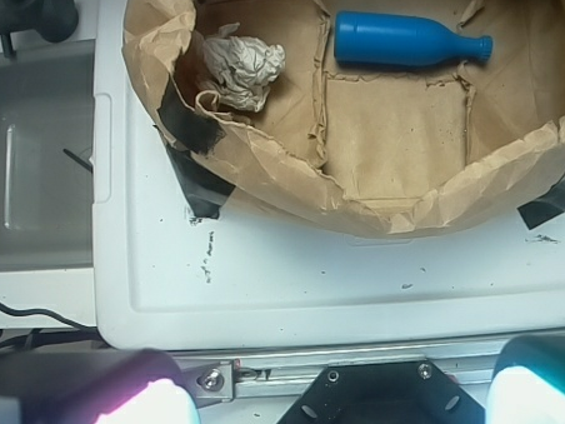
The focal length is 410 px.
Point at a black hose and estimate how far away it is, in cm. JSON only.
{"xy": [1, 4], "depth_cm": 29.1}
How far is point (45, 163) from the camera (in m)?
0.322
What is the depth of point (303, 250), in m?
0.305
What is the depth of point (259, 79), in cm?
28.9
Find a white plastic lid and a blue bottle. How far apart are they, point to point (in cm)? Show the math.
White plastic lid: at (383, 285), depth ≈ 30.3 cm
Blue bottle: at (405, 39), depth ≈ 29.1 cm
Gap across the image ≈ 17.8 cm
Depth gap = 30.3 − 29.1 = 1.2 cm
Straight-line distance = √(gap across the image² + depth gap²) = √(17.8² + 1.2²) = 17.8 cm
